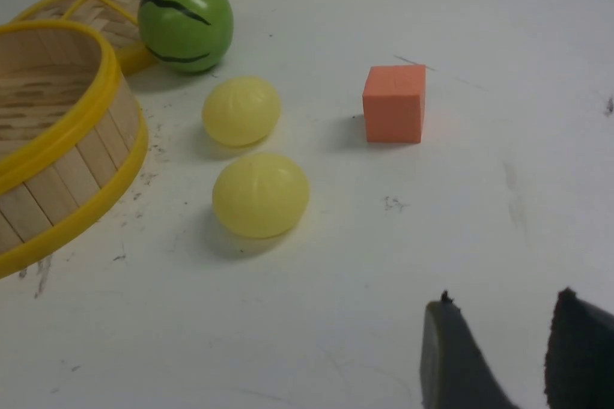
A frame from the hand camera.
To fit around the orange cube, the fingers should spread 1.4 inches.
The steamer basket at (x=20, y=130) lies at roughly 15.2 inches from the camera.
